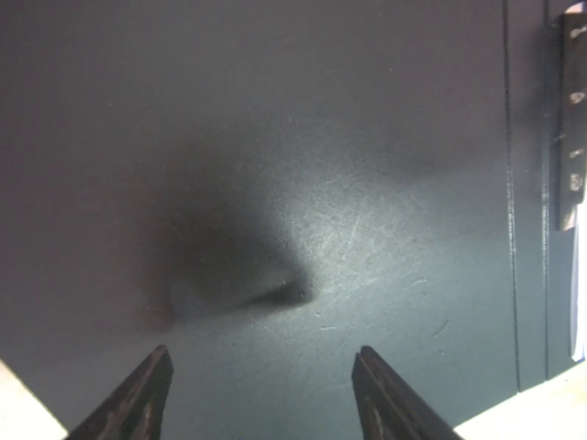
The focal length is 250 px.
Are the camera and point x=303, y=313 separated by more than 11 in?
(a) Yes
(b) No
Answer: (b)
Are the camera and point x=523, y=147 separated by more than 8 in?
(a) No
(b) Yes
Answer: (a)
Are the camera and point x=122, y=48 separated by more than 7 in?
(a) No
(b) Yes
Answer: (a)
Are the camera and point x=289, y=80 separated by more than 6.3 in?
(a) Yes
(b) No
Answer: (b)
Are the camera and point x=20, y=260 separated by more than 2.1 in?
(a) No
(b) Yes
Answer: (b)
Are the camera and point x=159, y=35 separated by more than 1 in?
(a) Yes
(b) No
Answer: (a)
